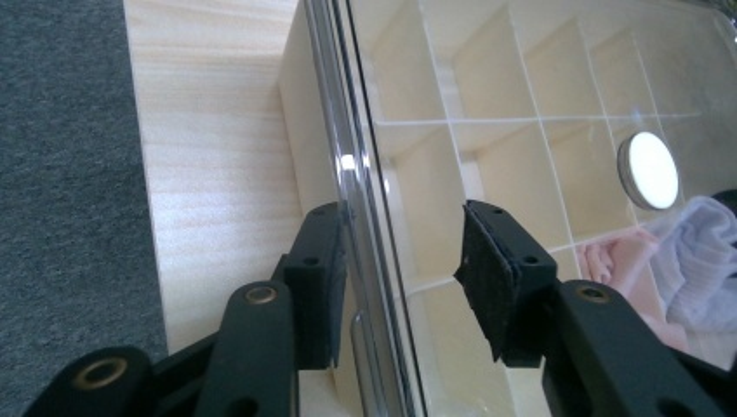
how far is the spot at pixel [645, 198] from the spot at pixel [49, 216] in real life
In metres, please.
roughly 0.831 metres
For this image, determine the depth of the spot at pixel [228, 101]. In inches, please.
roughly 6.7 inches
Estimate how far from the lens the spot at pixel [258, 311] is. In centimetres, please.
roughly 6.2 centimetres
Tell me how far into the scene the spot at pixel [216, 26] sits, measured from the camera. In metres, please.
roughly 0.173 metres
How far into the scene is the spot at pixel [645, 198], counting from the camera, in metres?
roughly 0.159 metres
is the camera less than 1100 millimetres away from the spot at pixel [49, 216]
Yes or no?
yes
